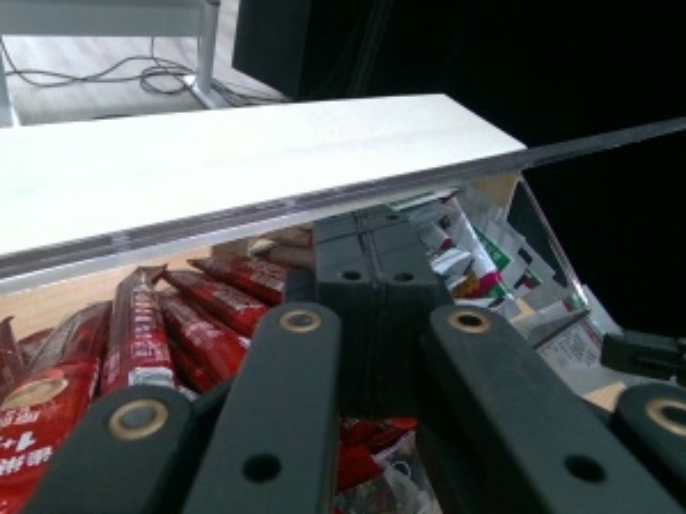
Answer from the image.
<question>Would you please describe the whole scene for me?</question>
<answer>A dark gripper reaches over an open storage space holding shiny red packets on the left and a jumble of pale packets on the right. A flat white surface lies just behind it. In the background there are loose cables on the floor, a pale furniture leg and a large dark area.</answer>
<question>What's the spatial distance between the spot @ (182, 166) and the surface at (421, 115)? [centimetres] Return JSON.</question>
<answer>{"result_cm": 14.3}</answer>
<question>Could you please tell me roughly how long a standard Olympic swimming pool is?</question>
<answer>50 metres</answer>
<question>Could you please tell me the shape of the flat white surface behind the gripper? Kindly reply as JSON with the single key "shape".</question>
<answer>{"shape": "rectangular"}</answer>
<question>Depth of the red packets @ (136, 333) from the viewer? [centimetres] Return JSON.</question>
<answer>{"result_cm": 15.9}</answer>
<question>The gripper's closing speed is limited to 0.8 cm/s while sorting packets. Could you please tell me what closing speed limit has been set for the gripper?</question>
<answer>The closing speed limit is 0.8 cm/s.</answer>
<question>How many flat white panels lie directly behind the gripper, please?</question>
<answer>There is one flat white panel directly behind the gripper.</answer>
